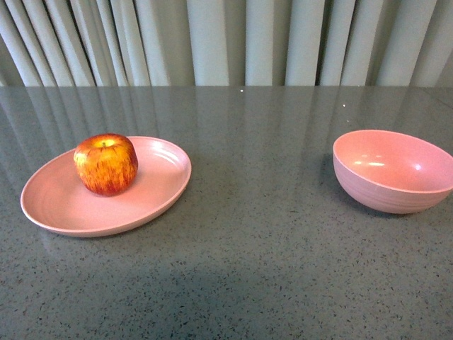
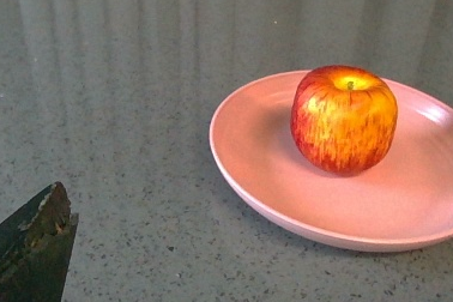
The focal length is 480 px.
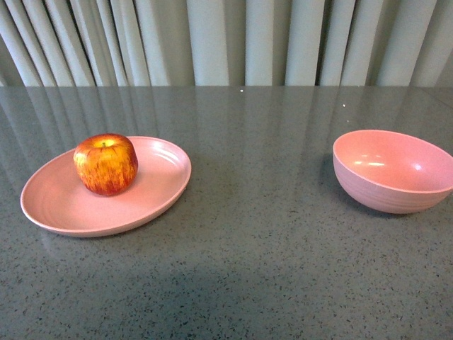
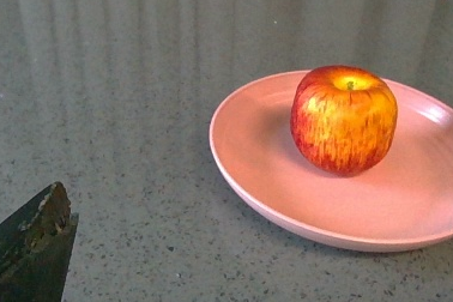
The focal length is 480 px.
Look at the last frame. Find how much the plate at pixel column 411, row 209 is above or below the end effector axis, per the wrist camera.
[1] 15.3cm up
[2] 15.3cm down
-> 2
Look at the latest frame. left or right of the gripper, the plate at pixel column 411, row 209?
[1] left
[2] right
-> 2
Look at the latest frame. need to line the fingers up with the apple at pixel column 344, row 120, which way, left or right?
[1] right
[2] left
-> 1
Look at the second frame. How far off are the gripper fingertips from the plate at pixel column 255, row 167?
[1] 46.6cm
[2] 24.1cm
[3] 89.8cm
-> 2
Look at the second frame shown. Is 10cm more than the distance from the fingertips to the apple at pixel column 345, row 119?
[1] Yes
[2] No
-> 2
